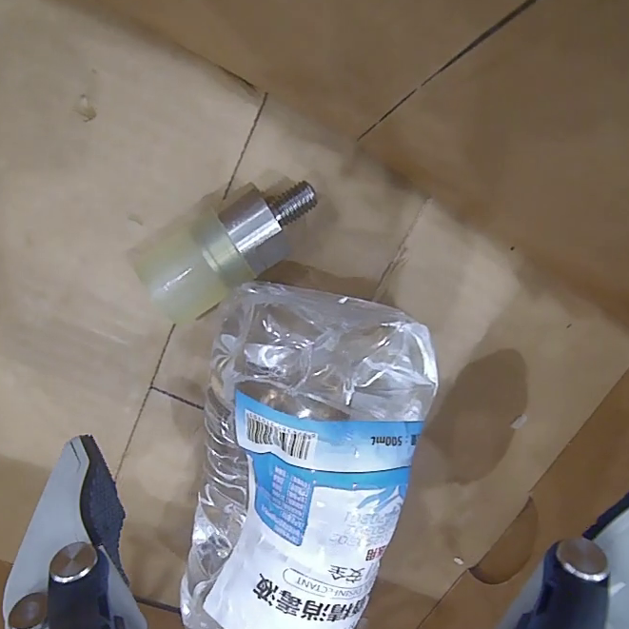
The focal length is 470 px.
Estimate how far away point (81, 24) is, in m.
0.132
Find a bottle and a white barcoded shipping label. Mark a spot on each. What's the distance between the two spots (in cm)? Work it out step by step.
Bottle: pixel (320, 395), depth ≈ 12.8 cm
White barcoded shipping label: pixel (324, 486), depth ≈ 13.0 cm
Offset in the image plane ≈ 2.5 cm
Depth offset = 13.0 - 12.8 = 0.2 cm
Distance = √(offset in the image plane² + depth offset²) = √(2.5² + 0.2²) = 2.5 cm
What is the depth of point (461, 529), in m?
0.221
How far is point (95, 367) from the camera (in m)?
0.178
